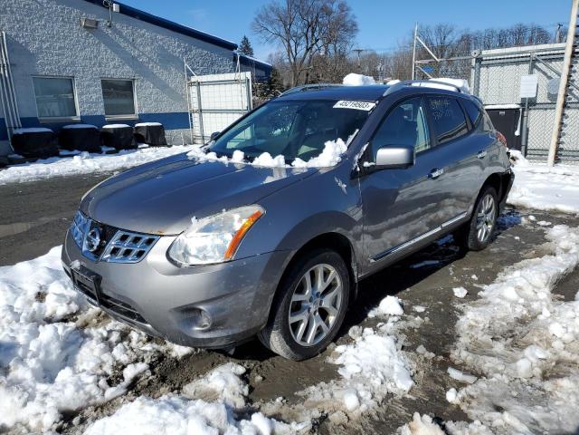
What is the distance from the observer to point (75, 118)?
582 inches

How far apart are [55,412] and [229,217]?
1.45 metres

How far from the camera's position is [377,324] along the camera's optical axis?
11.9ft

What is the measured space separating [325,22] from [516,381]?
49.9 m

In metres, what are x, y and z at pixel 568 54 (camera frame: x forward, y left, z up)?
(9.78, -5.87, 3.42)

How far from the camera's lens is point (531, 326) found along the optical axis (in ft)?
11.7

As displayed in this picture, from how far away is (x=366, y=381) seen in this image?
288 centimetres

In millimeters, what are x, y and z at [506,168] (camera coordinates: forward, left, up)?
(5414, -2522, 574)

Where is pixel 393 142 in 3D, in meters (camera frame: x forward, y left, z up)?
(3.76, -0.84, 0.60)

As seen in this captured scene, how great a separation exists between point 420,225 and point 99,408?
279 cm

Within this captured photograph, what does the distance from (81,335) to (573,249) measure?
16.4 feet

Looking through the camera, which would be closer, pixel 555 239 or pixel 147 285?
pixel 147 285

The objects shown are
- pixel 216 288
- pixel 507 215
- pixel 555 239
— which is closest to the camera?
pixel 216 288

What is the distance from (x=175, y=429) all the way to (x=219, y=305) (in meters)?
0.65

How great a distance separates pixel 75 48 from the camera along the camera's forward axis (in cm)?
1452

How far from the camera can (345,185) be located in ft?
10.6

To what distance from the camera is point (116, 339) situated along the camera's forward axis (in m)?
3.34

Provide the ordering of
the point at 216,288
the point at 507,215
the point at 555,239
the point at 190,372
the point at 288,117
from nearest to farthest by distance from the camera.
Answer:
the point at 216,288
the point at 190,372
the point at 288,117
the point at 555,239
the point at 507,215

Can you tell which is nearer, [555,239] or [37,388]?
[37,388]

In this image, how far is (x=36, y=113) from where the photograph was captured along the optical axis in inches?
548

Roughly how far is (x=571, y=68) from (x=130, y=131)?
40.9ft

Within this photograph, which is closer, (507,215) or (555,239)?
(555,239)

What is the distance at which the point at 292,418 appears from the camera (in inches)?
103
